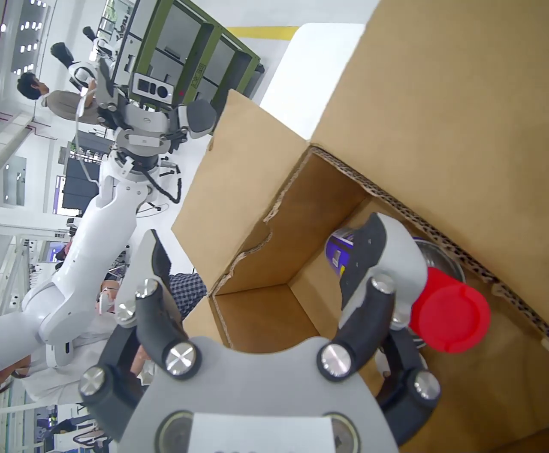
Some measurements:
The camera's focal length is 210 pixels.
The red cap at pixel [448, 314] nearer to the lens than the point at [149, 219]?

Yes.

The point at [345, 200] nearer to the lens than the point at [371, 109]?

No.

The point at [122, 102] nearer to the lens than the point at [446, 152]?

No.

